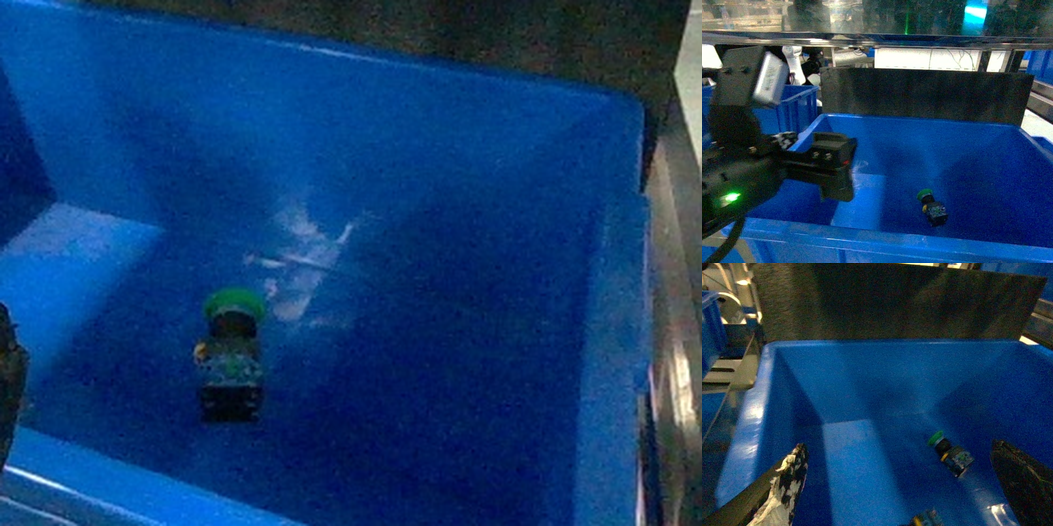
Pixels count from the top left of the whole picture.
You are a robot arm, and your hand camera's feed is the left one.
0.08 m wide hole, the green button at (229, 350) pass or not yes
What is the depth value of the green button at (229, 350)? Roughly 48.8 cm from the viewpoint.
